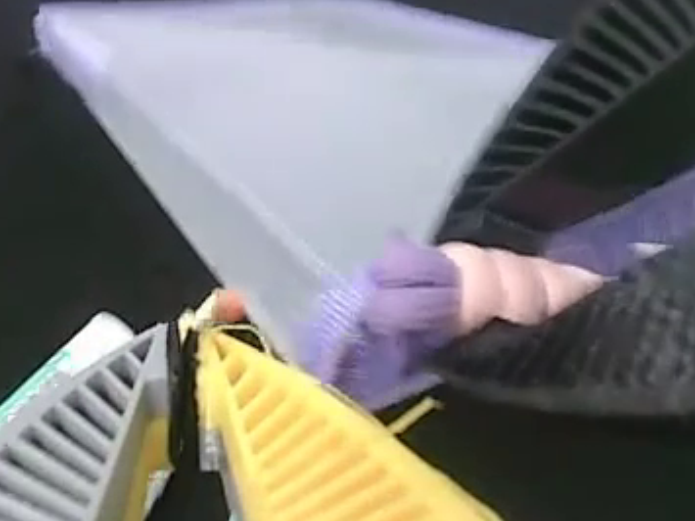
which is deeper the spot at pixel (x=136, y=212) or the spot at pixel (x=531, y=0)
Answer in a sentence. The spot at pixel (x=531, y=0) is the farther one.
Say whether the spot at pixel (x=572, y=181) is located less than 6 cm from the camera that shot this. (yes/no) No.
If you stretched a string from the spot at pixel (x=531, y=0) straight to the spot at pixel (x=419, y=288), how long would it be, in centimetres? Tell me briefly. approx 24.8 cm
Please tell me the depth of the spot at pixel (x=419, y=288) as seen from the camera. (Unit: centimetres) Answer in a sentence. Its depth is about 14.0 cm.
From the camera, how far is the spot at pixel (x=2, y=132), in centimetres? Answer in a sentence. The spot at pixel (x=2, y=132) sits about 33.5 cm away.
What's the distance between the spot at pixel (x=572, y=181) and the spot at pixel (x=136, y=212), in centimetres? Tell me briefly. Roughly 18.9 cm.
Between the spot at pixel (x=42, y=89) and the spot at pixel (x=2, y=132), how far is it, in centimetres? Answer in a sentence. That's roughly 2.9 cm.
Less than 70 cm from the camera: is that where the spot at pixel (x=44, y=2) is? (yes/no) Yes.
